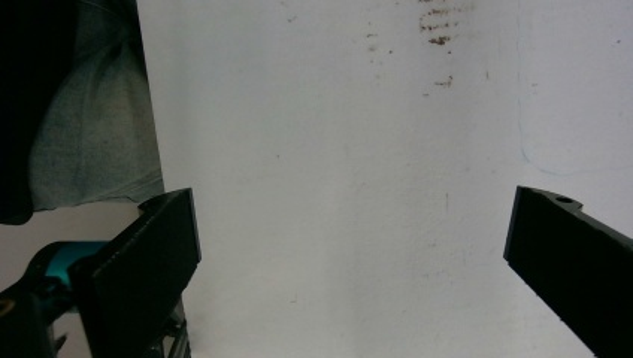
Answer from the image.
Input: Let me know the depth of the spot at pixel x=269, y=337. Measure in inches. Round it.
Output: 12 in
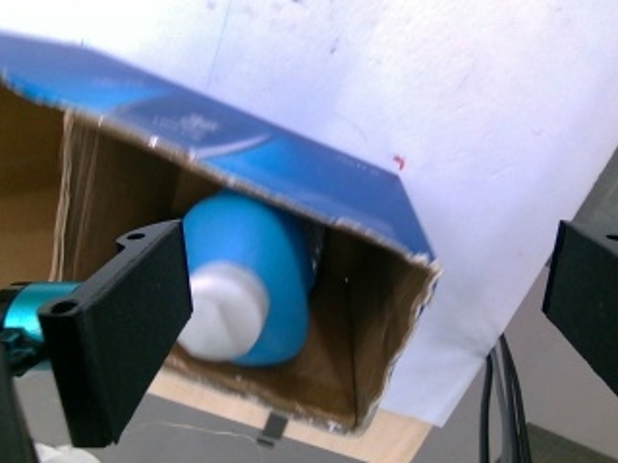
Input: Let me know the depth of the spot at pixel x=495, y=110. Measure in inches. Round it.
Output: 12 in
